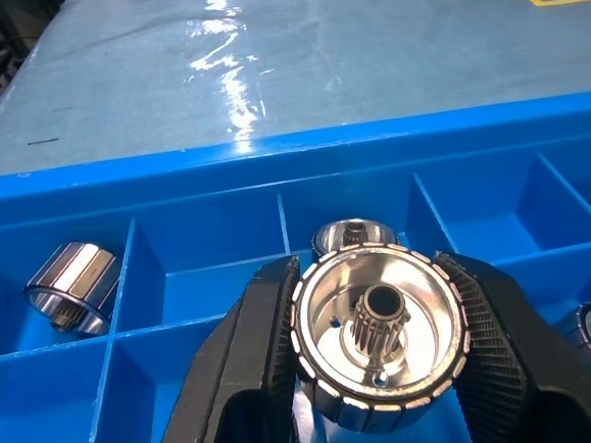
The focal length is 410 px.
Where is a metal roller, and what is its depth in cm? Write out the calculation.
Pixel: (71, 290)
Edges: (62, 332), (79, 241)
Apparent size = sqrt((79 - 62)**2 + (332 - 241)**2) = 93 px
True size ~ 3.2 cm
Depth = focal length * true size / apparent size = 410 * 3.2 / 93 = 14.1 cm
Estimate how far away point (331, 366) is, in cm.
7.6
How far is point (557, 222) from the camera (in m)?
0.167
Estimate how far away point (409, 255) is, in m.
0.091
